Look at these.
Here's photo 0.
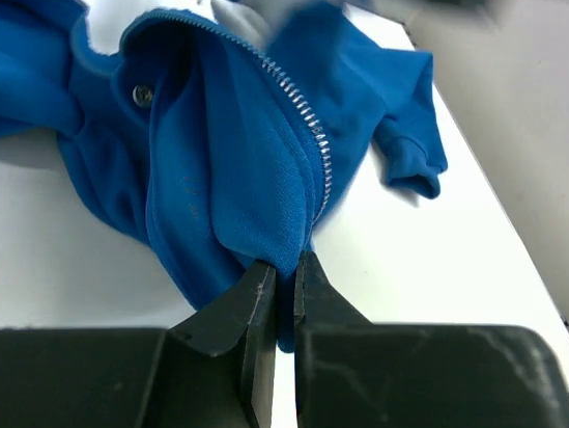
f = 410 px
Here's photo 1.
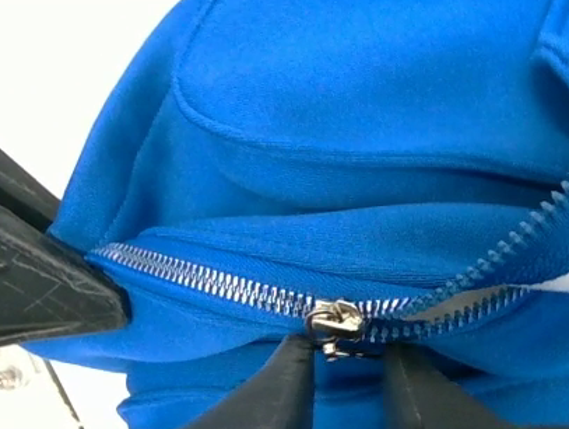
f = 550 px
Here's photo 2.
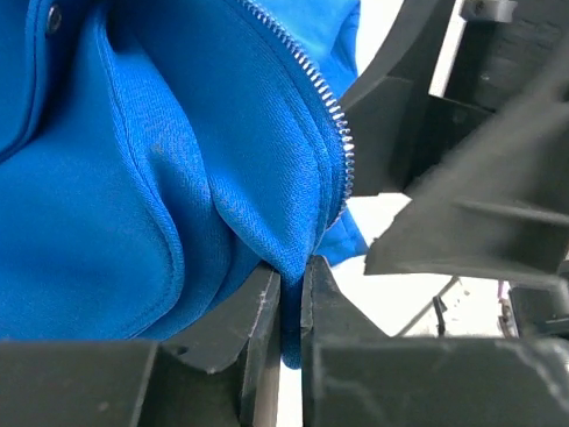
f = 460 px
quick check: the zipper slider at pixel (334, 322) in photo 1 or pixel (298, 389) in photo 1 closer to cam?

Pixel (298, 389) in photo 1

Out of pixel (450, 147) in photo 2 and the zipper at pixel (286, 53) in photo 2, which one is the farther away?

Pixel (450, 147) in photo 2

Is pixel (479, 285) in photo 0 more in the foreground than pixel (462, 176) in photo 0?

Yes

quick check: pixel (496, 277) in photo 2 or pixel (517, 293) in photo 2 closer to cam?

Pixel (496, 277) in photo 2

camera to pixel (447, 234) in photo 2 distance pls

13.5 cm

